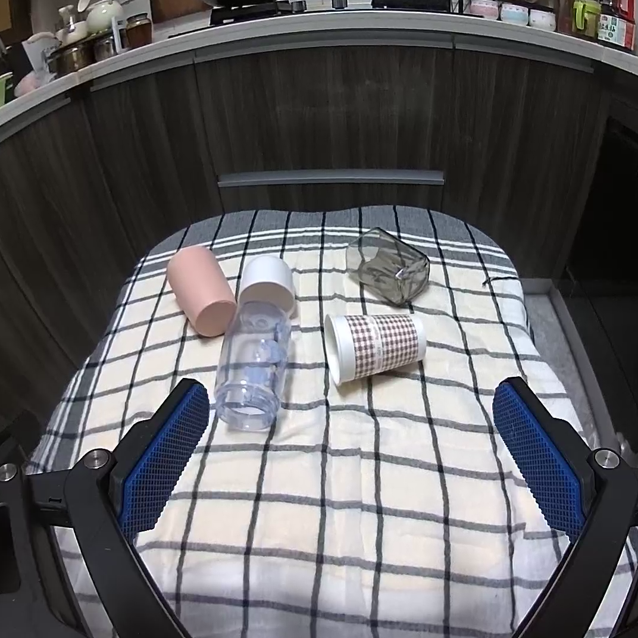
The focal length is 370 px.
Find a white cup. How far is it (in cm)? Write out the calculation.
Pixel: (267, 277)
Opposite edges: (242, 276), (294, 288)
Span in pixels = sqrt((294 - 242)^2 + (288 - 276)^2) = 53 px
True span ≈ 6.4 cm
Depth = focal length * true span / span in pixels = 370 * 6.4 / 53 = 44.7 cm
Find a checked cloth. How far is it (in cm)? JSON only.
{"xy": [382, 513], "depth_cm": 26.4}
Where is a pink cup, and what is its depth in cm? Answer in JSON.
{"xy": [194, 274], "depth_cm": 41.7}
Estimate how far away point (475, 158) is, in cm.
82.8
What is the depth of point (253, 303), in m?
0.374
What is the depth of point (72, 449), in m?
0.285
